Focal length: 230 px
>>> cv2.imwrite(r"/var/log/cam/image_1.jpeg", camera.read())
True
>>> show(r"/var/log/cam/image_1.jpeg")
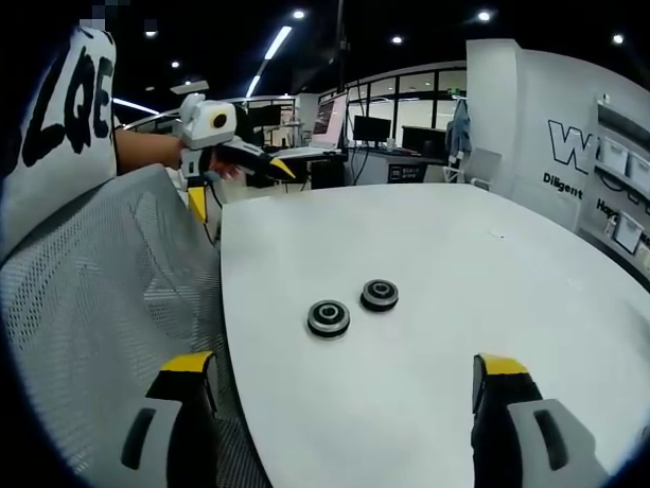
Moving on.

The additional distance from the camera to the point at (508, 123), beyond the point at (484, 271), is 3.8 ft.
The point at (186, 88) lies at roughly 9.4 ft from the camera.
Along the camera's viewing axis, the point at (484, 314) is 0.7 ft out.
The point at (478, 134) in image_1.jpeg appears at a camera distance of 6.0 ft.
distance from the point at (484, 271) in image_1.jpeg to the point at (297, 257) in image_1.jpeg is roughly 1.0 ft
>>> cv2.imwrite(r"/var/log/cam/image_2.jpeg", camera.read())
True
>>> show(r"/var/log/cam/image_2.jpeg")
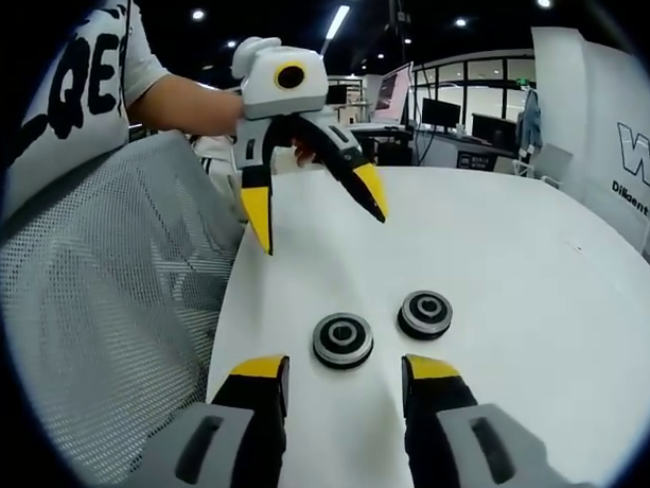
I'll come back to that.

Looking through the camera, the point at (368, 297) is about 0.6 ft away.
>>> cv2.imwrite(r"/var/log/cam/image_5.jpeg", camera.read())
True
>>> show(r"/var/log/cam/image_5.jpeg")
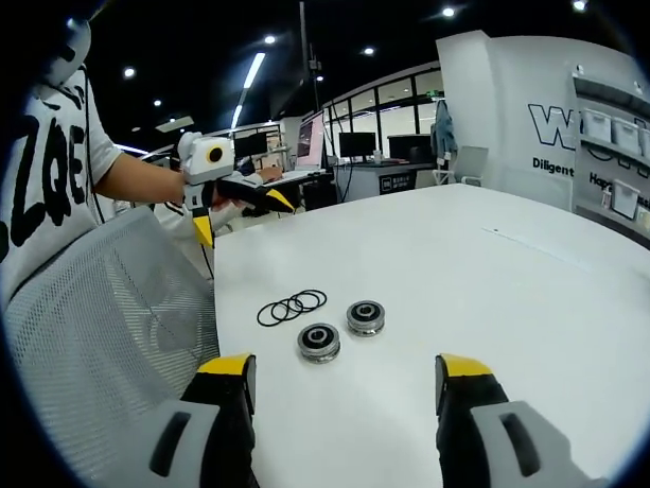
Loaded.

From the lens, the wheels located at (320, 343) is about 0.7 ft away.
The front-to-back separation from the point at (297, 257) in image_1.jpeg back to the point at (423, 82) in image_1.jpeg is 7.9 ft.
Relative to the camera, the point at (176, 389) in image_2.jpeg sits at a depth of 0.4 ft.
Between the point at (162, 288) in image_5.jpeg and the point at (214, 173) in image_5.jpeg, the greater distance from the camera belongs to the point at (214, 173) in image_5.jpeg.
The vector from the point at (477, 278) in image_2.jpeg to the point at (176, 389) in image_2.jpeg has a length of 1.0 ft.
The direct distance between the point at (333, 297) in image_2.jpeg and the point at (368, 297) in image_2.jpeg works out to 0.1 ft.
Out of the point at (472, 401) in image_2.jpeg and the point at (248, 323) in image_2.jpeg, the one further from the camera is the point at (248, 323) in image_2.jpeg.
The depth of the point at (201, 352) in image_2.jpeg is 0.5 ft.
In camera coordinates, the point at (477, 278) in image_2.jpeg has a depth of 0.7 ft.
